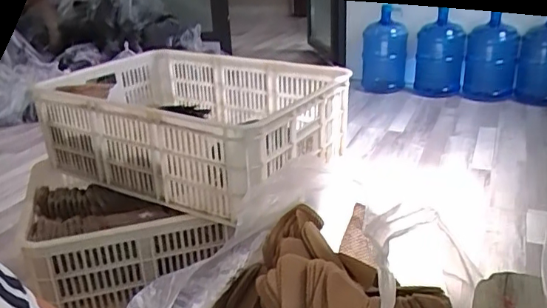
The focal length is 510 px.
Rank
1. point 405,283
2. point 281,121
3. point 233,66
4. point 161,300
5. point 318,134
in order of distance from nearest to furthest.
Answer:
point 161,300 < point 405,283 < point 281,121 < point 318,134 < point 233,66

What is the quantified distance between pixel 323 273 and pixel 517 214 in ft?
4.769

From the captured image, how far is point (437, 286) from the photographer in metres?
0.799

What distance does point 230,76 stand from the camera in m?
1.470

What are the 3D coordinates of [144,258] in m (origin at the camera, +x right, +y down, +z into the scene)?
(-0.263, 0.213, 1.051)

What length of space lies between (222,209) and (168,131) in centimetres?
18.2

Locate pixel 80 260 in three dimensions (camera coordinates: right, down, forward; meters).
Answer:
(-0.382, 0.211, 1.019)

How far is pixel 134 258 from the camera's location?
104.8 cm

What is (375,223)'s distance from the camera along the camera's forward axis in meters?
0.717

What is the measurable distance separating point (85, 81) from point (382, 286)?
100.1cm

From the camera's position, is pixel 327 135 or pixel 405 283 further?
pixel 327 135

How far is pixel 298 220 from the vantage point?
0.906 m

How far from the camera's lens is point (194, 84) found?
1.574m

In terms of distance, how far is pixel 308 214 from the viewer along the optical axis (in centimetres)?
91.6

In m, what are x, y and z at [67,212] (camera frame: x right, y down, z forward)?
(-0.460, 0.130, 1.151)

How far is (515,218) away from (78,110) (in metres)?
1.581

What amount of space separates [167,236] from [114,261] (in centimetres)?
11.5

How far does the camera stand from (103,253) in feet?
3.375

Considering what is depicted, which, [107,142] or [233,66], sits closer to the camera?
[107,142]

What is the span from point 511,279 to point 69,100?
947mm

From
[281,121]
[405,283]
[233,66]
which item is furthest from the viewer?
[233,66]

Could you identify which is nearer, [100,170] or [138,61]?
[100,170]

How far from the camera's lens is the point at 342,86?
1.250 meters
